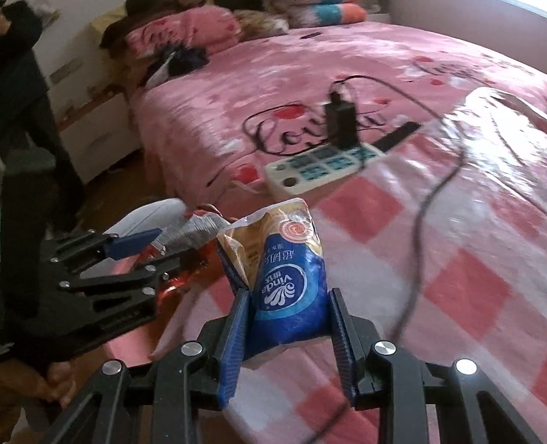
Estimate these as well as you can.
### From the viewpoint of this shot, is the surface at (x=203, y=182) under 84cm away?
Yes.

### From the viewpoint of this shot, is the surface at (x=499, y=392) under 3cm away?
No.

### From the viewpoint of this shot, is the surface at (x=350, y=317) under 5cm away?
No.

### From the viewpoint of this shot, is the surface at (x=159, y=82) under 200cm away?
Yes.

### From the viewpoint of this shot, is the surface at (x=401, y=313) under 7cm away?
No.

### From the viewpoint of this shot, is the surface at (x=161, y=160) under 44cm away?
No.

